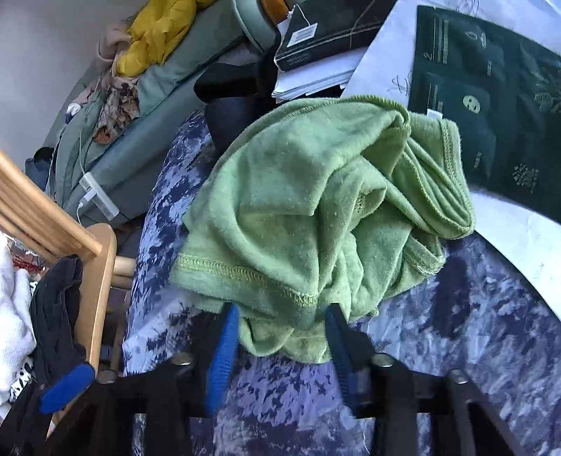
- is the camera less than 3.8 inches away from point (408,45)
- nope
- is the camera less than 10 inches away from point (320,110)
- yep
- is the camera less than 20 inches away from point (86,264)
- yep
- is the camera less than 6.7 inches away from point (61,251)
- nope
